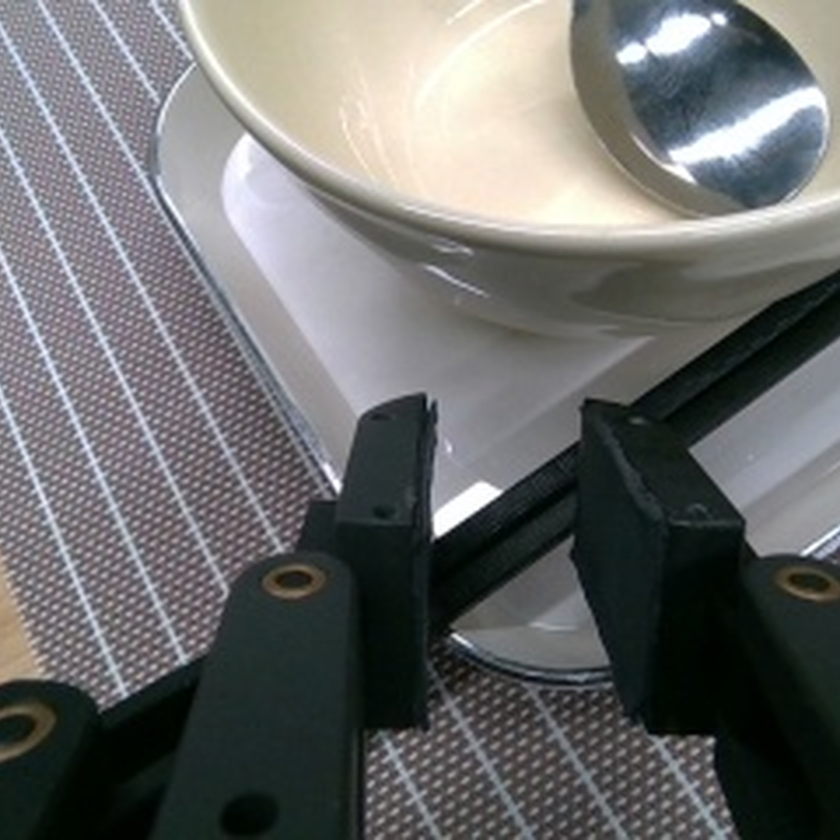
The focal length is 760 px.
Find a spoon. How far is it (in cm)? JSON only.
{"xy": [698, 89], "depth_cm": 12.6}
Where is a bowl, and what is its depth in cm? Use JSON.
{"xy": [404, 96], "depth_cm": 15.0}
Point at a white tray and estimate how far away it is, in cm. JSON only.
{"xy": [358, 341], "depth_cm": 15.3}
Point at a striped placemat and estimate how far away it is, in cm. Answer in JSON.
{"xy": [141, 463], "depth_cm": 15.4}
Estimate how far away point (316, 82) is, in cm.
12.8
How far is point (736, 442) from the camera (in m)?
0.135
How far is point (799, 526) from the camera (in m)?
0.129
